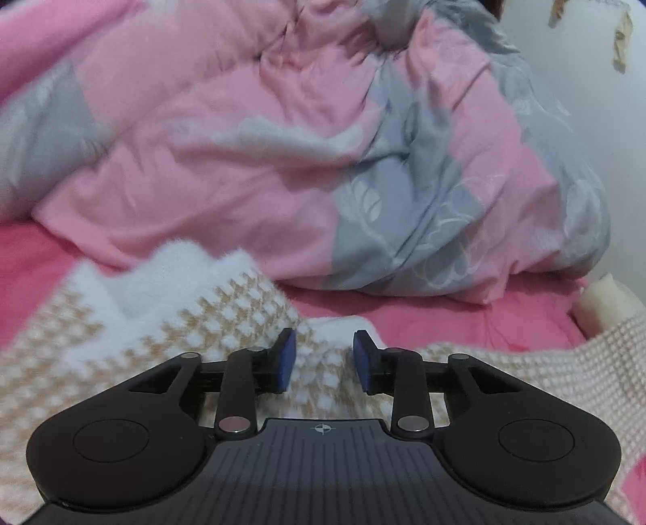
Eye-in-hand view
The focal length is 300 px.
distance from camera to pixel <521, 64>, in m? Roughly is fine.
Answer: Around 0.38 meters.
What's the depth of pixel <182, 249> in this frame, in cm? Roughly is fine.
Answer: Close to 16 centimeters.
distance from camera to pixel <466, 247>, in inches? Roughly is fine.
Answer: It's about 9 inches away.
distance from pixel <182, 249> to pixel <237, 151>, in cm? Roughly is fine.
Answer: About 9 centimeters.
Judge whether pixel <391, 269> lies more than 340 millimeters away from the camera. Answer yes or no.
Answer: no
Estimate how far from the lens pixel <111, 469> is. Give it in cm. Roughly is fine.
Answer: Estimated at 4 centimeters.
